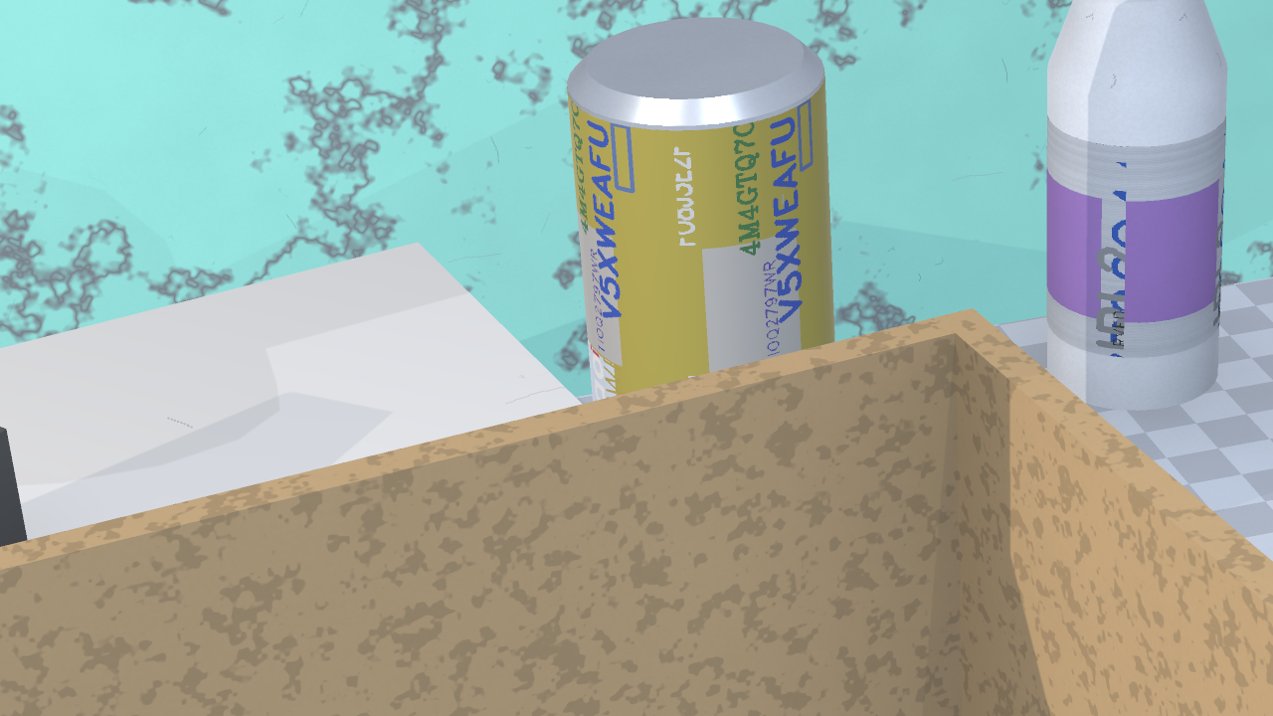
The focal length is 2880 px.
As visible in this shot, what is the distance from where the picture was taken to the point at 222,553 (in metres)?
0.368

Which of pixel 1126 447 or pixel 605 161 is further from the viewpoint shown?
pixel 605 161

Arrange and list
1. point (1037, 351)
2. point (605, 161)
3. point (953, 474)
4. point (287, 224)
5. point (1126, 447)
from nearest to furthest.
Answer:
1. point (1126, 447)
2. point (953, 474)
3. point (605, 161)
4. point (1037, 351)
5. point (287, 224)

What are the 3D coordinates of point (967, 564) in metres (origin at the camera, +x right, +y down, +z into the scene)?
(0.047, 0.029, 0.411)

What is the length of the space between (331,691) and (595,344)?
0.234 meters

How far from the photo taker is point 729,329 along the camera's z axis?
590 mm

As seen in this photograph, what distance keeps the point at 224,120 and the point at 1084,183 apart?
1.027ft

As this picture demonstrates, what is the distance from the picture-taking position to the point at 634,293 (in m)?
0.591

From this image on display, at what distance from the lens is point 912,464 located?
1.322ft

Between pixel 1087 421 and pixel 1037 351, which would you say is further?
pixel 1037 351

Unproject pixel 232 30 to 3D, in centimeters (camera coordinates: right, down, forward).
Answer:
(-12.5, -10.1, 88.9)

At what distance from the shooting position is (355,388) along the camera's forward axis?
760 mm

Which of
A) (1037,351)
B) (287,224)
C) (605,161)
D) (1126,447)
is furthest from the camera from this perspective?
(287,224)

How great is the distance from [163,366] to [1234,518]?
0.950ft

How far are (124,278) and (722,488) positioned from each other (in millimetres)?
554

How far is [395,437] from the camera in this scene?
0.734m

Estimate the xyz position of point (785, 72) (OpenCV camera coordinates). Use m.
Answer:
(0.030, -0.058, 0.580)

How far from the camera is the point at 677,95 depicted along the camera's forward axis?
0.573 meters

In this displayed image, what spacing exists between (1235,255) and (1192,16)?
0.339 m

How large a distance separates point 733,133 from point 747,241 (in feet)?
0.078

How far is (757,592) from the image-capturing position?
1.319ft

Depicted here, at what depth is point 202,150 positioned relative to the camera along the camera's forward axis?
904mm
